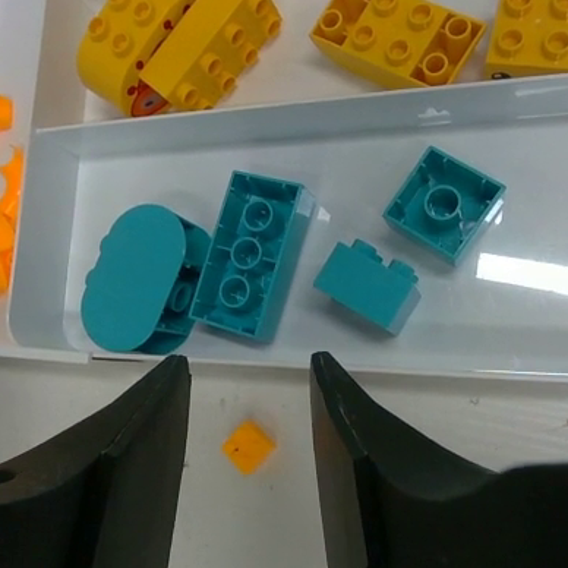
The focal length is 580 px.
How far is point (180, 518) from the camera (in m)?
0.25
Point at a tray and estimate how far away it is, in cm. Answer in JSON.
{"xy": [369, 109], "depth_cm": 22.4}
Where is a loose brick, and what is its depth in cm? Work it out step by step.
Location: (248, 447)
Edge pixels: (232, 463), (264, 431)
Apparent size = √((264 − 232)² + (463 − 431)²) = 45 px
Actual size ≈ 1.9 cm
Distance = focal length × actual size ÷ apparent size = 580 × 1.9 ÷ 45 = 24.5 cm
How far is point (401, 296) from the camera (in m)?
0.20
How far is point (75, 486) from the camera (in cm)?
6.8
